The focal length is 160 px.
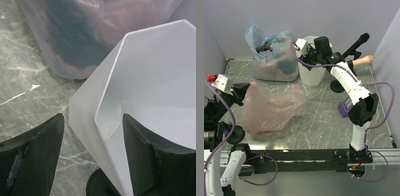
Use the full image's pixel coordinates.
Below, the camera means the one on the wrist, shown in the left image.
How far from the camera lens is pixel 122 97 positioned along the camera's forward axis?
427 mm

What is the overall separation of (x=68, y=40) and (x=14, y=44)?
179 millimetres

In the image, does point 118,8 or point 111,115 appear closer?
point 118,8

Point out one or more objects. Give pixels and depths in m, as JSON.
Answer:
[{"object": "bin wall", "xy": [161, 81], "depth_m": 0.294}]

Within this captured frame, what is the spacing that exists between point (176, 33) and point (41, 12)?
0.692ft

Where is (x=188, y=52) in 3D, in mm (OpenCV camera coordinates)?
(128, -64, 225)

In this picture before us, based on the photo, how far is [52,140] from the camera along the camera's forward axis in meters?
0.11

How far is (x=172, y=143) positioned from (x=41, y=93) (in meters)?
0.36

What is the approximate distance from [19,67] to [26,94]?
0.07m

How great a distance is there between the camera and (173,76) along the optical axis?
27.1 centimetres

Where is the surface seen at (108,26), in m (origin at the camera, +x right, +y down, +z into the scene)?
(0.017, -0.110, 0.246)

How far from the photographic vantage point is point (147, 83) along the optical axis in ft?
1.03

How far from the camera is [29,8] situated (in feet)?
0.90

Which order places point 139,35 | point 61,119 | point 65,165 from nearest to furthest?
point 61,119
point 139,35
point 65,165

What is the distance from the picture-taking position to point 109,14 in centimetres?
23.5

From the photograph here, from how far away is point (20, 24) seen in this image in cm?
38.7

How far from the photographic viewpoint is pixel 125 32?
0.849ft

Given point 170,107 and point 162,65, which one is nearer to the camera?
point 162,65
